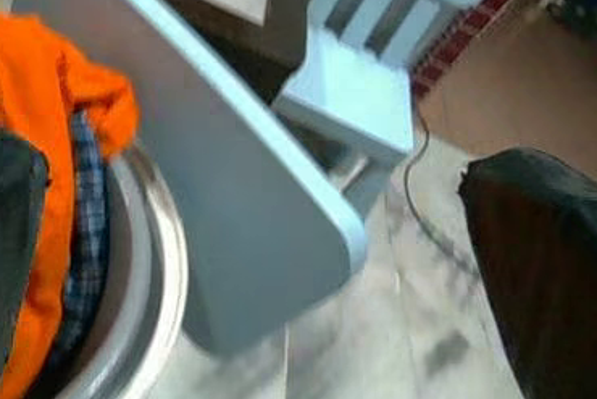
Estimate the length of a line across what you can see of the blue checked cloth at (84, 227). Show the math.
True size ≈ 15.2 cm
Edges: (71, 355), (94, 135)
Size in the image = √((94 − 71)² + (355 − 135)²) = 221 px
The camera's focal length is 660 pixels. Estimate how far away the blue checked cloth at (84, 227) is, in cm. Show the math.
Depth = focal length × true size / size in the image = 660 × 15.2 / 221 = 45.4 cm
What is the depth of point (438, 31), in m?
1.303
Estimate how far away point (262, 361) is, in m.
1.104
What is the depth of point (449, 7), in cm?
125.3
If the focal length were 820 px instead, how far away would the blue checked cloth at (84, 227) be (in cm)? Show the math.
Depth = focal length × true size / size in the image = 820 × 15.2 / 221 = 56.4 cm
